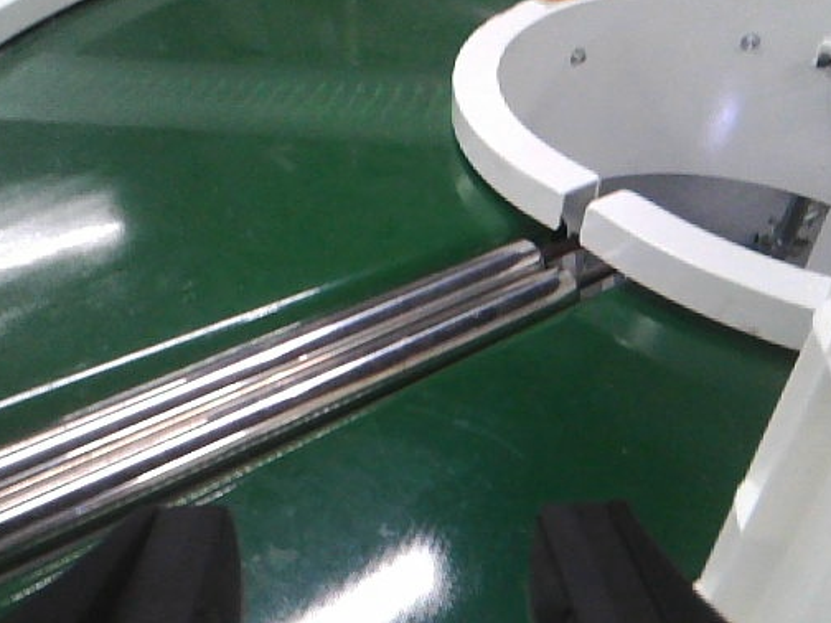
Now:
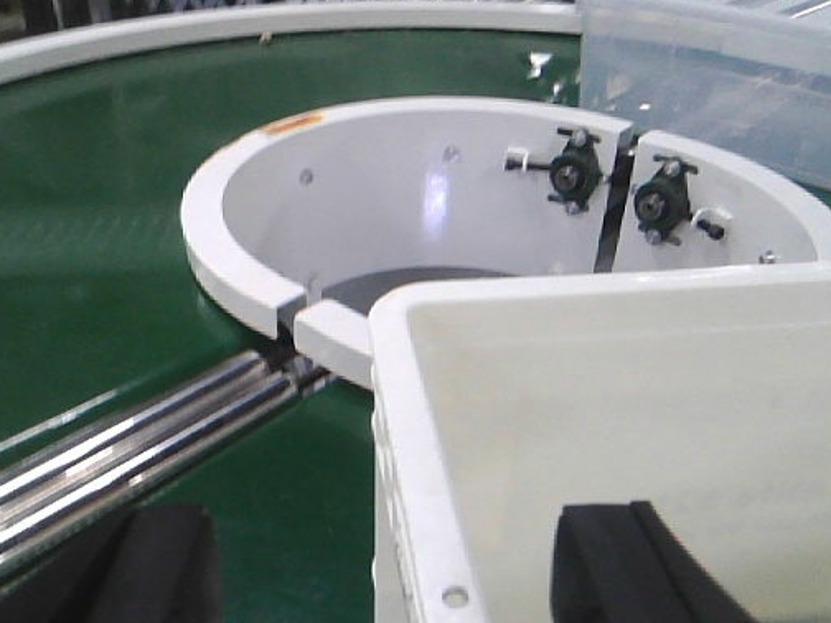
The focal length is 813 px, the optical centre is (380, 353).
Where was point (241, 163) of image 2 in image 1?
[518, 31]
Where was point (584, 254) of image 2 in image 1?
out of view
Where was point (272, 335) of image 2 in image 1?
[553, 225]
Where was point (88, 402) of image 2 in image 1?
[347, 276]
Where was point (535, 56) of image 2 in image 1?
out of view
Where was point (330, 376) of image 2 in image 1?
[620, 277]
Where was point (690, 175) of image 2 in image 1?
out of view
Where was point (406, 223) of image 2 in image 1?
[679, 121]
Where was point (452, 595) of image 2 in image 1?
out of view
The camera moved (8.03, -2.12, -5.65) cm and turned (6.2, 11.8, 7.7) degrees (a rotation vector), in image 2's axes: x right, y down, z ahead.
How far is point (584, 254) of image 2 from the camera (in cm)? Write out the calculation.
In image 1: out of view, so can't triangulate
Depth by eye ≈ 108.5 cm
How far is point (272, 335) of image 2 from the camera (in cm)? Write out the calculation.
In image 1: (553, 225)
Lens distortion: small
With the camera's turn undone = (553, 225) rotated by (-6.2, -11.8, -7.7) degrees = (370, 305)
Disparity in x = 370 − 272 = 98 px
Pixels from centre = 370 − 380 = -10 px
Depth = (focal length × move right − pixels from centre × move ahead) / disparity = (813 × 8.03 − (-10) × (-5.65)) / 98 = (6528.39 − 56.5) / 98 = 6471.89 / 98 = 66.0 cm
